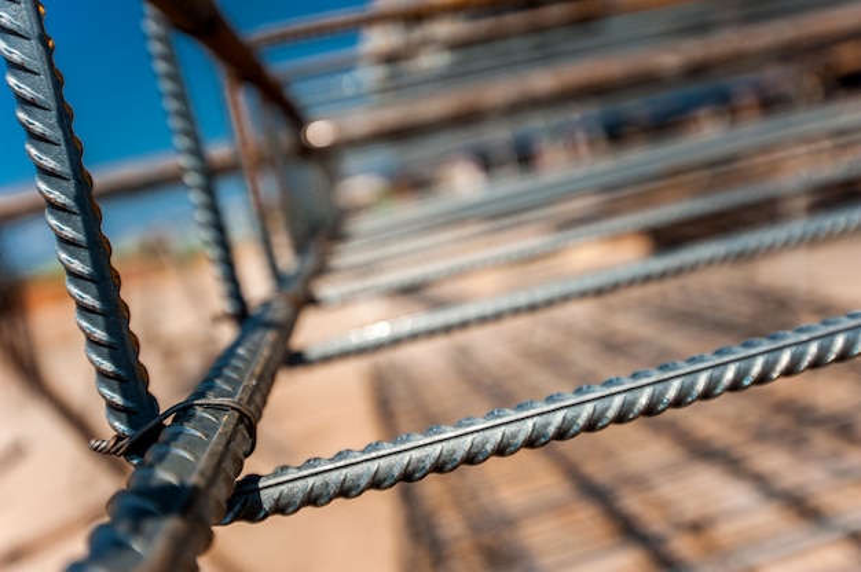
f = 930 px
closest to lens, the ribbed steel rebar seen at (193, 160) or the wire tie knot seen at (157, 421):
the wire tie knot
the surface at (114, 341) range from camera:
0.233 m
distance from the ribbed steel rebar seen at (193, 160) to the wire tie knot seen at (157, 421):
0.162 m
measured distance the surface at (114, 341) to the surface at (598, 410):
0.127 m
measured depth of the surface at (117, 319):
0.234 m
the surface at (598, 410) camera depth:
0.253 m
Euclidean the surface at (345, 486)–the surface at (117, 319):
0.071 m
